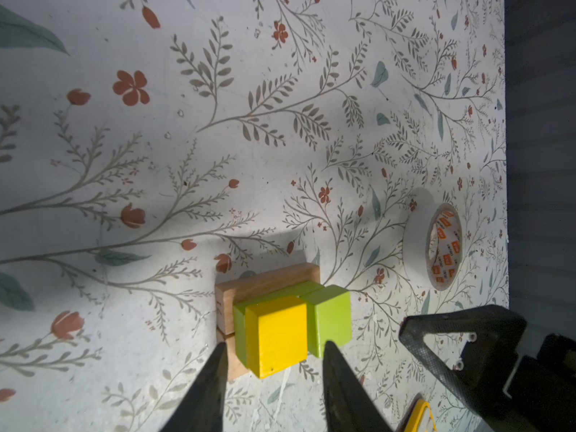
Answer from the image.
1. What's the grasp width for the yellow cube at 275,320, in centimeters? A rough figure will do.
approximately 3 centimeters
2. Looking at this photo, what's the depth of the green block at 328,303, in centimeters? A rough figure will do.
approximately 14 centimeters
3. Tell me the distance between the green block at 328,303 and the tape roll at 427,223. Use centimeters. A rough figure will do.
approximately 17 centimeters
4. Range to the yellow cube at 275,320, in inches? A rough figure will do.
approximately 5 inches
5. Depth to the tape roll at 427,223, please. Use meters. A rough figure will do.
approximately 0.25 meters
